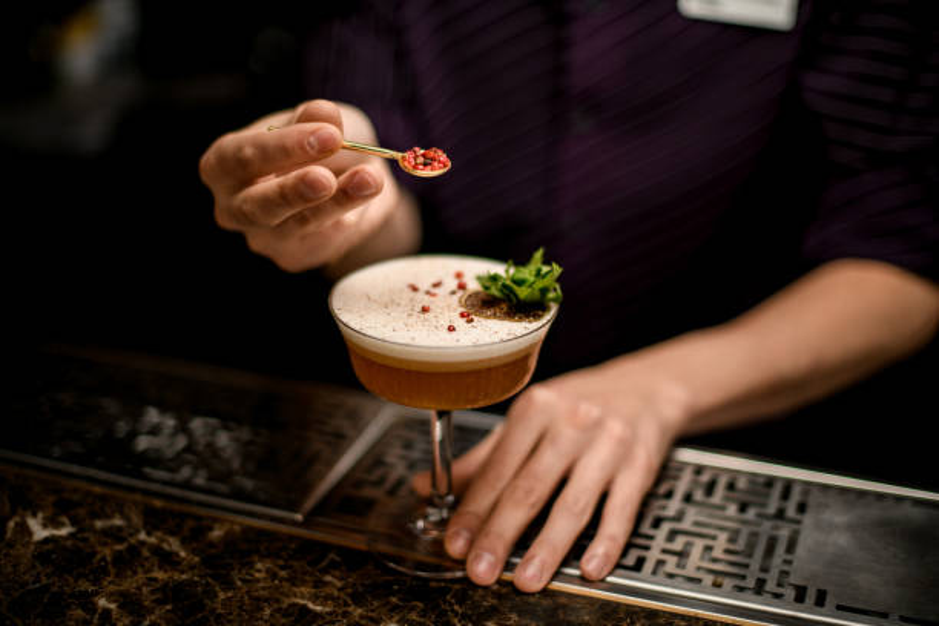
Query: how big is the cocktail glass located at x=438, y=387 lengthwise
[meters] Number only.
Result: 0.14
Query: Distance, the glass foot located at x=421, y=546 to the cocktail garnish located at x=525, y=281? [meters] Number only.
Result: 0.13
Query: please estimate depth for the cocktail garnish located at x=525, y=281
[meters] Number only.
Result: 0.49
